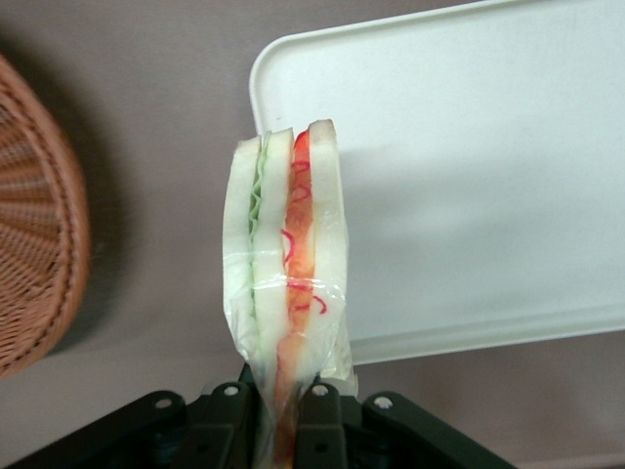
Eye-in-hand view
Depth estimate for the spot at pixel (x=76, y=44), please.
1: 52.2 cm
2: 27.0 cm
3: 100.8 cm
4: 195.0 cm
2
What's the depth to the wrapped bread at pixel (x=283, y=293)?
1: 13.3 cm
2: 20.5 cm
1
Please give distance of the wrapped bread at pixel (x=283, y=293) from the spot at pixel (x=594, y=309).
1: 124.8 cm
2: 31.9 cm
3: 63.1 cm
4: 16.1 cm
2
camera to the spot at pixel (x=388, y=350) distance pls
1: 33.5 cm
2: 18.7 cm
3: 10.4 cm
1
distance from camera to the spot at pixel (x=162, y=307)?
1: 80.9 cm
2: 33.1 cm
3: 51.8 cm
2
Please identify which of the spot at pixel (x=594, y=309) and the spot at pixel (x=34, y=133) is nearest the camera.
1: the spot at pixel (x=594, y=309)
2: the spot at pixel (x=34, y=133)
2
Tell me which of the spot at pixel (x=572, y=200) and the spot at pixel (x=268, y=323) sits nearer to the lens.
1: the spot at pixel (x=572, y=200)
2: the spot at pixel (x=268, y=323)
2
